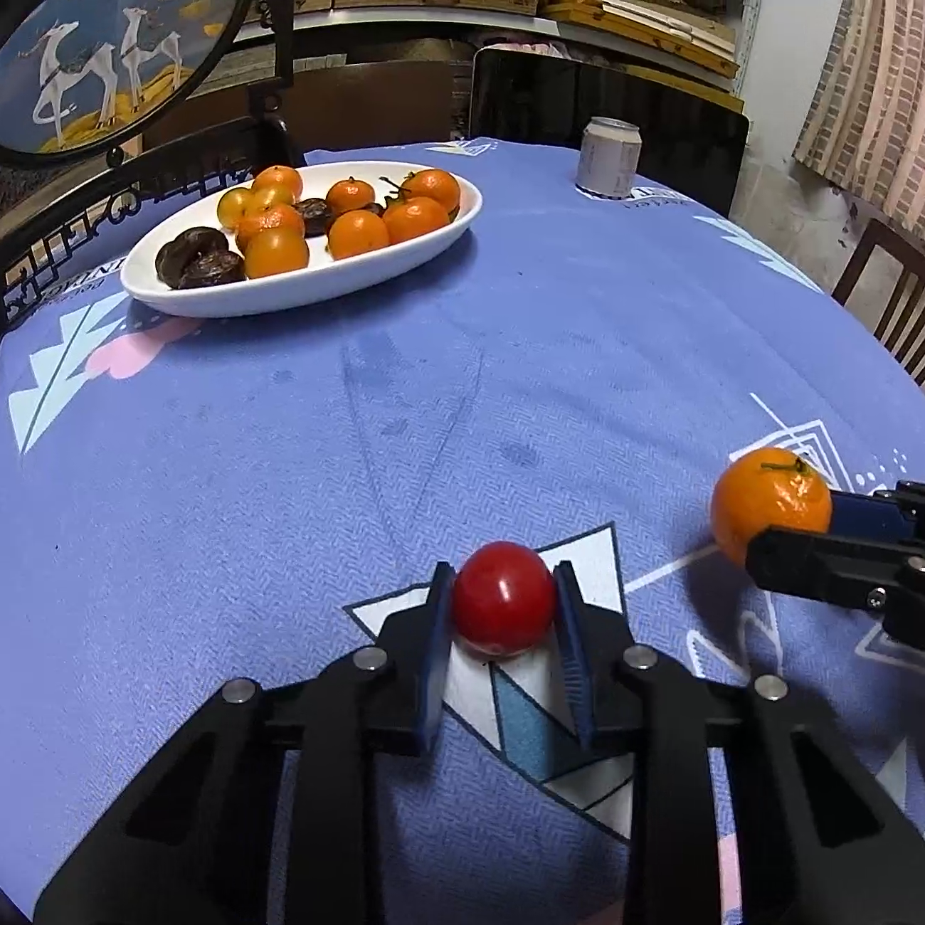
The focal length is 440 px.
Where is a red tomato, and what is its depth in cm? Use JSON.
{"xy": [504, 598], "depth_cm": 10.4}
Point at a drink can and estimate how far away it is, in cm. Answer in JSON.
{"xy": [611, 142], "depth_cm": 35.7}
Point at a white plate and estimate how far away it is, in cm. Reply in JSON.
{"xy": [326, 277], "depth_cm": 17.5}
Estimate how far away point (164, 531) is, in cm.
12.2
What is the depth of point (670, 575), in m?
0.139
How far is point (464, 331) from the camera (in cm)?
20.9
